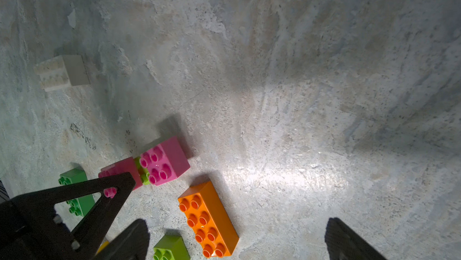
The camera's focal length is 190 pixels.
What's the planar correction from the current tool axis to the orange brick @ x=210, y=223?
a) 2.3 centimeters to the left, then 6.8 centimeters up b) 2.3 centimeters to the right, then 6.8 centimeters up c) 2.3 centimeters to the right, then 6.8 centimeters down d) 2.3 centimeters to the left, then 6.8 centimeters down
d
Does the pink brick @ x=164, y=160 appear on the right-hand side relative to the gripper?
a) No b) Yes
a
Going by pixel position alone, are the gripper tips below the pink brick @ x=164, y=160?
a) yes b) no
a
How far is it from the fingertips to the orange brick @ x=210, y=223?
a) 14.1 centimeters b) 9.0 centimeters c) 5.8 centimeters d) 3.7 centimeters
b
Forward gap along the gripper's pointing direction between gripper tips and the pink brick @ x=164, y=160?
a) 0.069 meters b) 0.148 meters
a
